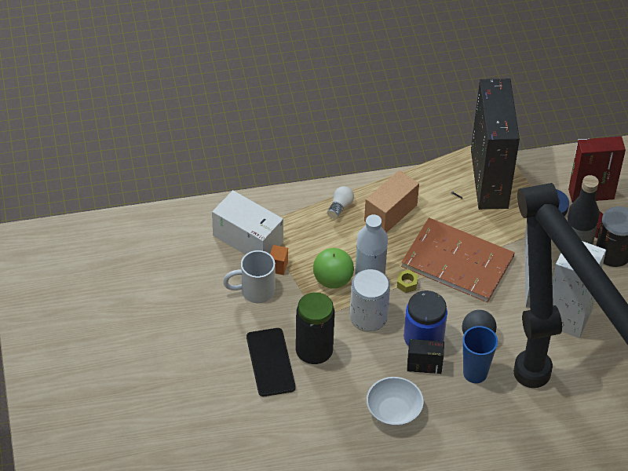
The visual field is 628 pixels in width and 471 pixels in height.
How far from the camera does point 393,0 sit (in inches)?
214.65

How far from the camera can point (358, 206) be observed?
3.772m

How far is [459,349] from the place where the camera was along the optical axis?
3.556 metres

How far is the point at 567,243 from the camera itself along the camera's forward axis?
3231 millimetres

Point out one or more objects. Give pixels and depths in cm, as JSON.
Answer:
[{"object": "box", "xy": [425, 356], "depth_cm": 347.8}]

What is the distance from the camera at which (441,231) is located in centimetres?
371.6

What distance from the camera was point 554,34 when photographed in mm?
5375

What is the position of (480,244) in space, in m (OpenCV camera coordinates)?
(0.333, 0.018, 3.696)

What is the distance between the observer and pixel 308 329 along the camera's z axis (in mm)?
3434

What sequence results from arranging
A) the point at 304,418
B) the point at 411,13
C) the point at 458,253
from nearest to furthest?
the point at 304,418 < the point at 458,253 < the point at 411,13

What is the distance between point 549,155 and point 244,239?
0.693 m

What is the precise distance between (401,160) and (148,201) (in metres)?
0.704

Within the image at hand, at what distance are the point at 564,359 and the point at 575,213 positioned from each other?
0.284 metres

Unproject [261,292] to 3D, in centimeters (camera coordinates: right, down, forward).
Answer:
(-10.2, 11.1, 358.9)

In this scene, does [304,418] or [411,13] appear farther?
[411,13]

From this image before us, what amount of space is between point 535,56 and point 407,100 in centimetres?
41.6

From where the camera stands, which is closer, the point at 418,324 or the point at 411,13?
the point at 418,324

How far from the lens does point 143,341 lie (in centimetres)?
355.5
